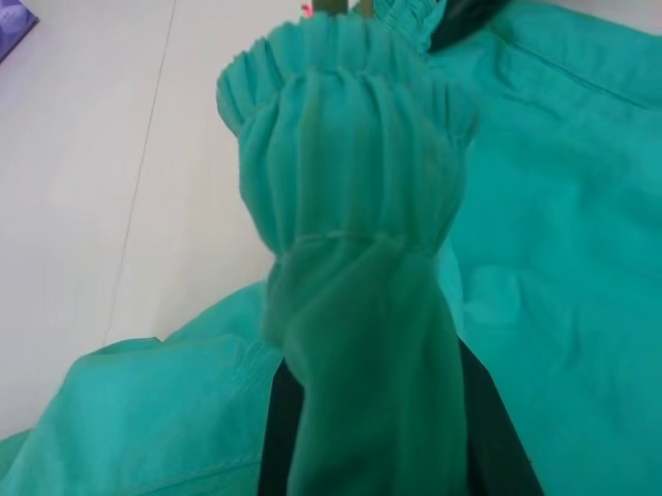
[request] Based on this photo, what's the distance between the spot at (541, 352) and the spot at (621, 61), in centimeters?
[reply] roughly 14.5 cm
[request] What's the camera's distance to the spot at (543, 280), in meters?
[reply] I'd estimate 0.153 m.
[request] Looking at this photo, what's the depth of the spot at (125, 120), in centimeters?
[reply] 32.7 cm, roughly.
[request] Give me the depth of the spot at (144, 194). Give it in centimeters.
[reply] Roughly 28.3 cm.
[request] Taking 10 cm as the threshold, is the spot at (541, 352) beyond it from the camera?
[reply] Yes
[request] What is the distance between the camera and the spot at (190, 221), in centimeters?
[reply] Approximately 25.8 cm.
